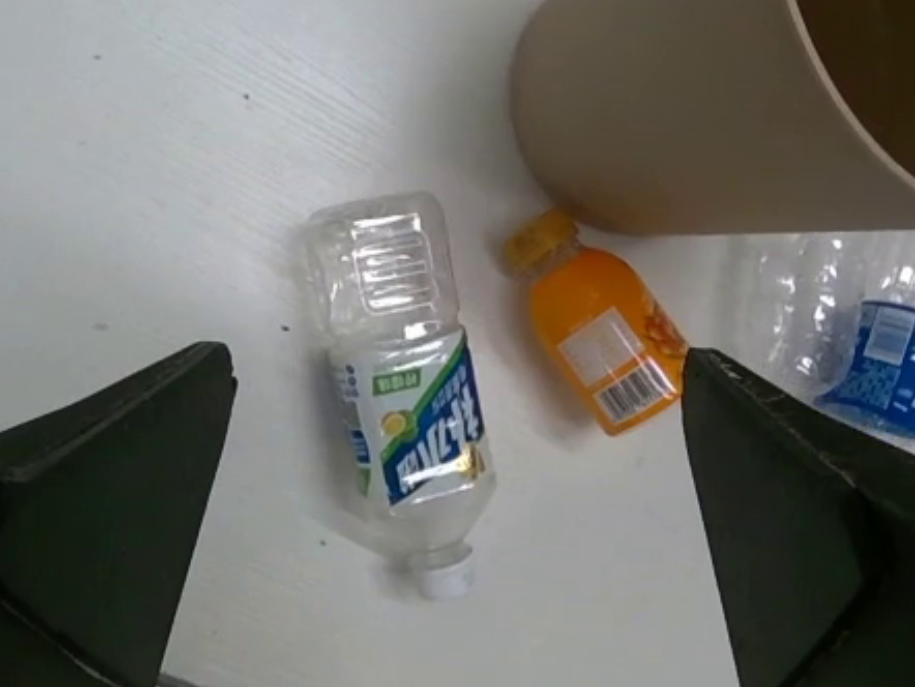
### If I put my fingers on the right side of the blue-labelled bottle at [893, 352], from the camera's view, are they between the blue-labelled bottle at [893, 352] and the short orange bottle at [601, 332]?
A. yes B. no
B

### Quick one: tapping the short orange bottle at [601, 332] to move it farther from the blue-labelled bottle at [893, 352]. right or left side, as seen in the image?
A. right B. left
A

